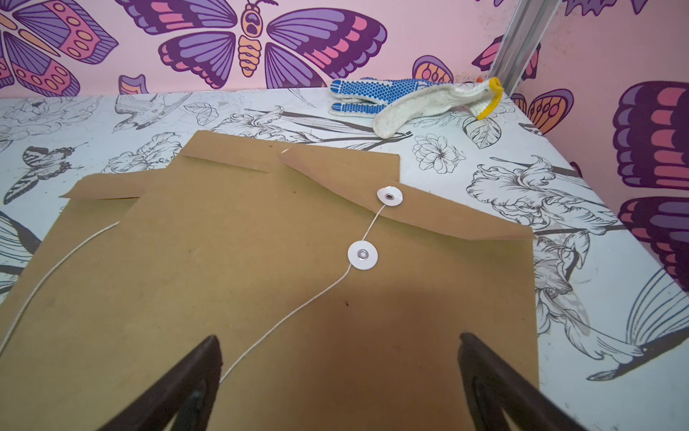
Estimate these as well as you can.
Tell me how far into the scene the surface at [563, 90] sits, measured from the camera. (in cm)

31.5

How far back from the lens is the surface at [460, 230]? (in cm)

20.0

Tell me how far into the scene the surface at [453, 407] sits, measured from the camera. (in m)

0.136

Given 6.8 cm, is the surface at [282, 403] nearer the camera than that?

No.

